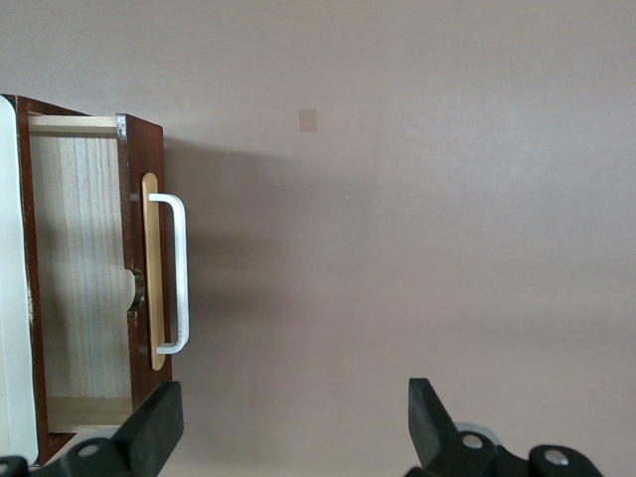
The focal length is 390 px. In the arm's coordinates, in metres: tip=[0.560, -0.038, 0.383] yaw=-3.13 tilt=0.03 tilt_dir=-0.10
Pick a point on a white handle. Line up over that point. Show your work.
White handle: at (169, 348)
Going straight down, the gripper lands at: (319, 238)
Gap right in the image ≈ -0.157 m
Gap up in the image ≈ -0.095 m
Image right, in the arm's axes = (cos(yaw), sin(yaw)) = (cos(-3.13), sin(-3.13)) = (-1.000, -0.012)
Image up, in the arm's axes = (-sin(yaw), cos(yaw)) = (0.012, -1.000)
Move = gap right · image right + gap up · image up = -0.157 · (-1.000, -0.012) + (-0.095) · (0.012, -1.000) = (0.156, 0.097) m
Goal = tip + move = (0.560, -0.038) + (0.156, 0.097) = (0.716, 0.059) m
Distance to move = √(0.156² + 0.097²) = 0.184 m
Lined up before the move (within 0.02 m)? 0.184 ≥ 0.02, so no
